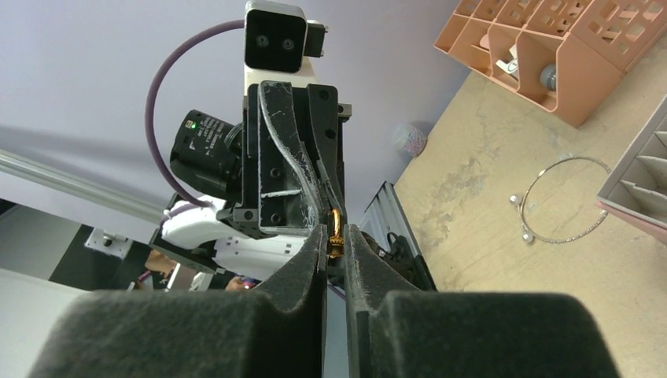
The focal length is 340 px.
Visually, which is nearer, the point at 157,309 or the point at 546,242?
the point at 157,309

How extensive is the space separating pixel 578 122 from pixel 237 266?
1.680 feet

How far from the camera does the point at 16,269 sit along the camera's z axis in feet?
8.764

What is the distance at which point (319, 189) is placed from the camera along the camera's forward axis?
0.588 ft

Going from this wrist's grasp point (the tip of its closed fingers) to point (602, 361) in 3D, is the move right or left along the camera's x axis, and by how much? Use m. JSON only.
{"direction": "right", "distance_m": 0.025}

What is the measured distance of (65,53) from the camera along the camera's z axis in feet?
2.040

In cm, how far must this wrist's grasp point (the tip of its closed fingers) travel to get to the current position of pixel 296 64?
15.4

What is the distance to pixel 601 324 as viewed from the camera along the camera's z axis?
11.65 inches

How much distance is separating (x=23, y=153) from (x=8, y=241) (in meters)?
2.976

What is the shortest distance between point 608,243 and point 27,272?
3.660 meters

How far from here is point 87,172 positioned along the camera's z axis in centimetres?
74.6

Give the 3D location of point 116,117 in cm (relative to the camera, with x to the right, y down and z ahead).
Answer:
(-45.3, -15.6, 68.7)

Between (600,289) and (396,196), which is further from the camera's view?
(396,196)

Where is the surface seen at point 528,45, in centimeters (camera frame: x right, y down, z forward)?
(23.2, -18.3, 41.5)

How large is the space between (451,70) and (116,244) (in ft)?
3.665

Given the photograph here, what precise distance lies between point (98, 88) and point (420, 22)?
2.065 ft

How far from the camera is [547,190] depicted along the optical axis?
1.306ft

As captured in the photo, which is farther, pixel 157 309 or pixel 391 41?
pixel 391 41

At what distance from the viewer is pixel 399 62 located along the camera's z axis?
2.191ft

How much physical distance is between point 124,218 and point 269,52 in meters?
0.772

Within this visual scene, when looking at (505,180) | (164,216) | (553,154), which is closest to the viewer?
(553,154)

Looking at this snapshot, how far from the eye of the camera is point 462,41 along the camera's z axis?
0.558m

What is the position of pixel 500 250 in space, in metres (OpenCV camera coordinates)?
(0.203, 0.071, 0.429)

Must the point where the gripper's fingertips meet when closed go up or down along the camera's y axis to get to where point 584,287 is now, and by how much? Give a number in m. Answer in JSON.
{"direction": "down", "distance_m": 0.072}

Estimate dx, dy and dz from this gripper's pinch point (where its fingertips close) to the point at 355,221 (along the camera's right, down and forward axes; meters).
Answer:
(0.040, 0.053, 0.711)

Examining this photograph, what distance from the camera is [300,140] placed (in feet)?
0.700

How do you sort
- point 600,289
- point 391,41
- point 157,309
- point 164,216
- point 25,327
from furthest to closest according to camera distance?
point 25,327
point 391,41
point 164,216
point 600,289
point 157,309
